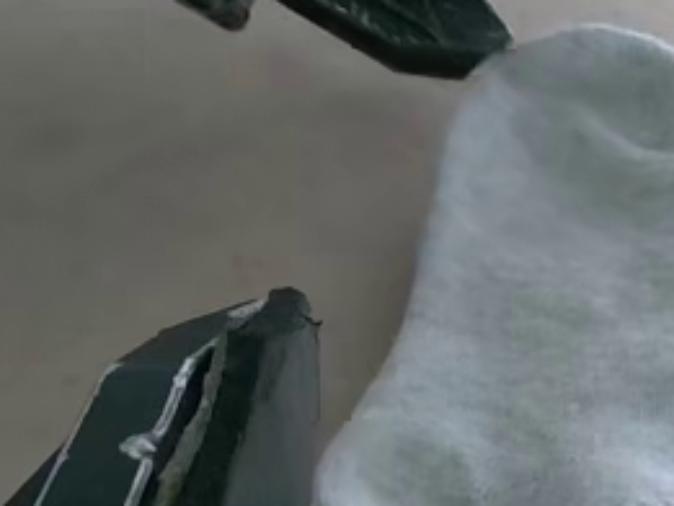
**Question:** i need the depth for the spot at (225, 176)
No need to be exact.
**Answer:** 28 centimetres

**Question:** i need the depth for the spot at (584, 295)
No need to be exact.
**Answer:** 22 centimetres

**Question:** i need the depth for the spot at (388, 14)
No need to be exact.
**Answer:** 26 centimetres

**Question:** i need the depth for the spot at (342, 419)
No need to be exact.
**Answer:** 22 centimetres

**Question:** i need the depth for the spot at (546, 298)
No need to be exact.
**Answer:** 22 centimetres

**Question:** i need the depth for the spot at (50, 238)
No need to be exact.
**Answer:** 27 centimetres

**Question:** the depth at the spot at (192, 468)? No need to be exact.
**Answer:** 7 centimetres

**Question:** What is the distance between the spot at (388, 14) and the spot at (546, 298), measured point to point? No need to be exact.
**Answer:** 9 centimetres

